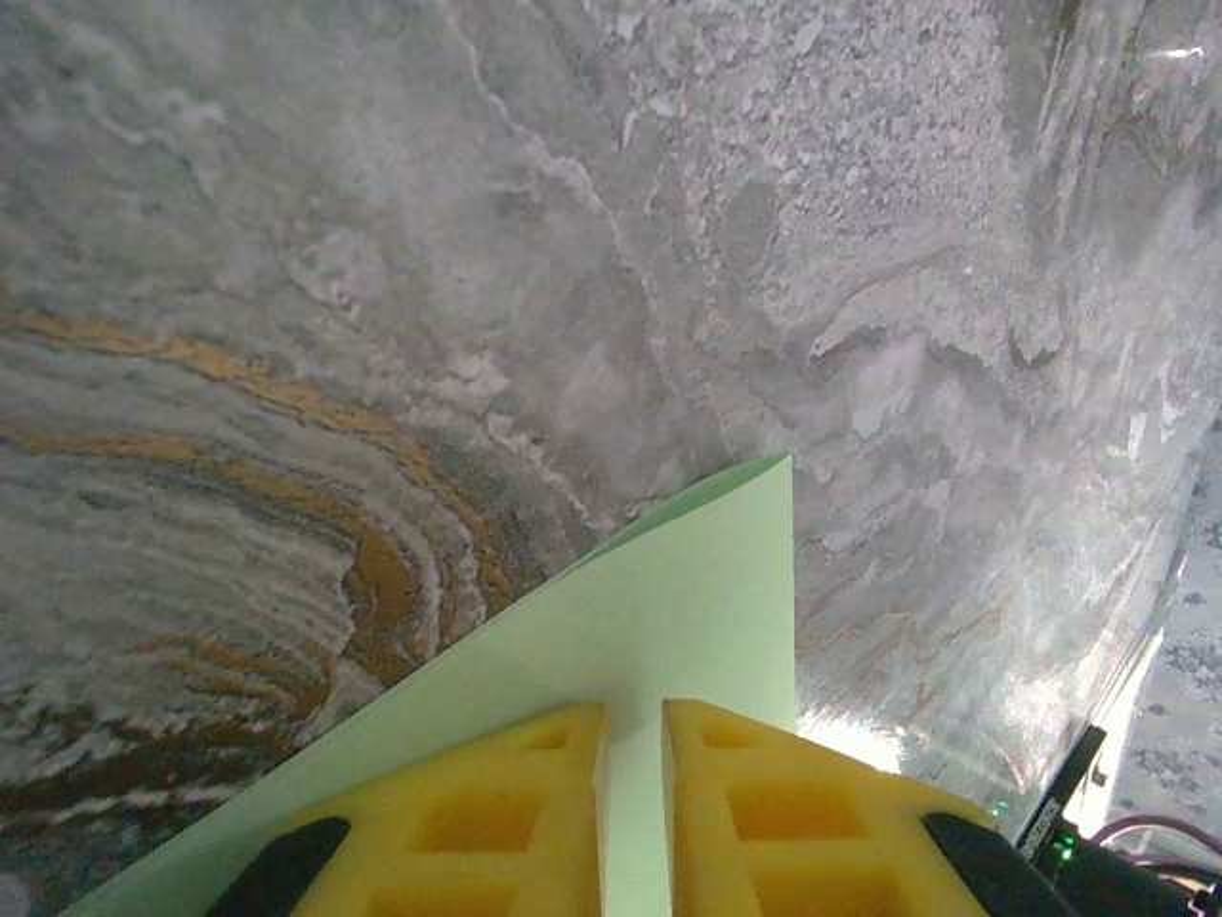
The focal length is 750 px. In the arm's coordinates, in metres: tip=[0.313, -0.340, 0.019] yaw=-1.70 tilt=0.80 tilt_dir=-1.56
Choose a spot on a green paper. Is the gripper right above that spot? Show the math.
Green paper: pixel (676, 610)
Going straight down, the gripper lands at: (616, 731)
Offset right in the picture ≈ 0.010 m
Offset up in the picture ≈ 0.012 m
Picture right, in the arm's axes = (cos(yaw), sin(yaw)) = (cos(-1.70), sin(-1.70)) = (-0.129, -0.992)
Picture up, in the arm's axes = (-sin(yaw), cos(yaw)) = (0.992, -0.129)
Move = offset right * picture right + offset up * picture up = 0.010 * (-0.129, -0.992) + 0.012 * (0.992, -0.129) = (0.011, -0.011) m
Goal = tip + move = (0.313, -0.340) + (0.011, -0.011) = (0.324, -0.351) m
Length of the move = sqrt(0.011^2 + (-0.011)^2) = 0.016 m
Lined up (within 0.02 m)? 0.016 < 0.02, so yes
